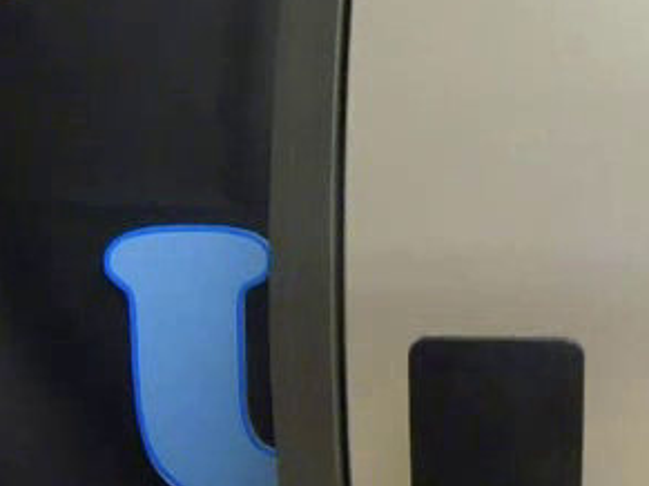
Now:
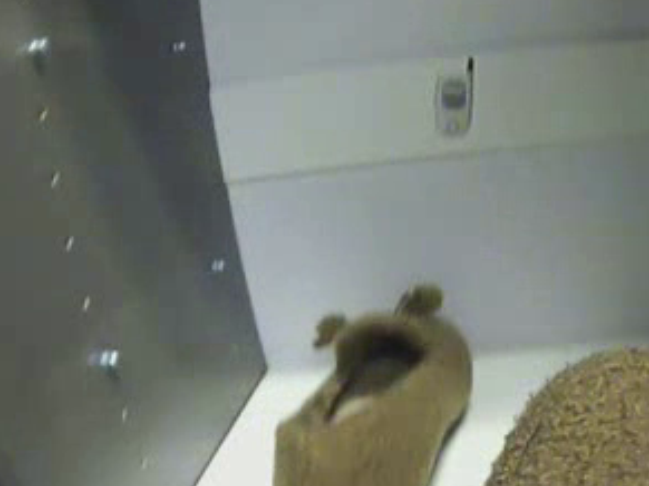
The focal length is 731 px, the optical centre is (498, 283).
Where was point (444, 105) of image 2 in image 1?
out of view
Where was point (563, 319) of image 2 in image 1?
out of view
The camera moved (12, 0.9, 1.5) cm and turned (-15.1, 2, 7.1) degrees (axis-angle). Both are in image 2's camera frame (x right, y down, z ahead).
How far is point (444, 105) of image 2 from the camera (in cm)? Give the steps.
Match in image 1: out of view, so can't triangulate
Depth ≈ 46.3 cm
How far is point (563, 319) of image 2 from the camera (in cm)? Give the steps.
Match in image 1: out of view, so can't triangulate
Depth ≈ 52.7 cm
